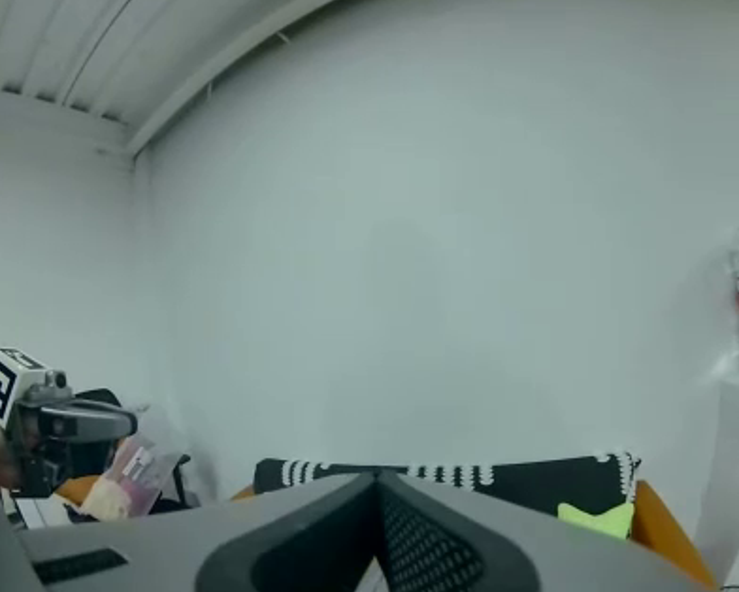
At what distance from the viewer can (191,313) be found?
1.449 m

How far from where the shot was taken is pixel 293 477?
105.5cm

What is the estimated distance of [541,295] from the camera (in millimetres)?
805

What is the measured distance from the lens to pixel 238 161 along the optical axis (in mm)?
1350

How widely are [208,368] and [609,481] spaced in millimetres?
1814

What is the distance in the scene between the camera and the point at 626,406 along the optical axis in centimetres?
66.5

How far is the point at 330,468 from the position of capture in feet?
3.365

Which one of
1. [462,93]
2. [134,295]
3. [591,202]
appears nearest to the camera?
[591,202]

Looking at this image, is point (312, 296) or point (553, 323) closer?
point (553, 323)

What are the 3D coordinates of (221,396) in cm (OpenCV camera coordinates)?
(-78.5, 50.8, 134.1)

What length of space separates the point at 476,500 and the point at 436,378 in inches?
35.32

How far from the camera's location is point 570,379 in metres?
0.751

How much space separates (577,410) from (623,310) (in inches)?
13.85

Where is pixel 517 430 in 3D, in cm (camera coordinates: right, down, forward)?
(49.3, 43.8, 80.1)

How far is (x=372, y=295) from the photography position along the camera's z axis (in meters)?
1.031

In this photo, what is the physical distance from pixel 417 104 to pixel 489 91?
0.265 metres

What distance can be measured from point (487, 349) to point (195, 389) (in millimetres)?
1541

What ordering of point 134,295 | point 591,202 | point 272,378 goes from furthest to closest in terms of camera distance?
point 134,295
point 272,378
point 591,202

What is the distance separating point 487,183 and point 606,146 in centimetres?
43.5

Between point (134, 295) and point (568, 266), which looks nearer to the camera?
point (568, 266)

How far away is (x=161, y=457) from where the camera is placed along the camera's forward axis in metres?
1.060

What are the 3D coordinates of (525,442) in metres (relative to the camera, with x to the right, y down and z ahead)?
(0.521, 0.477, 0.787)

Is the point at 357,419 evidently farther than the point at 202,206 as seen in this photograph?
No
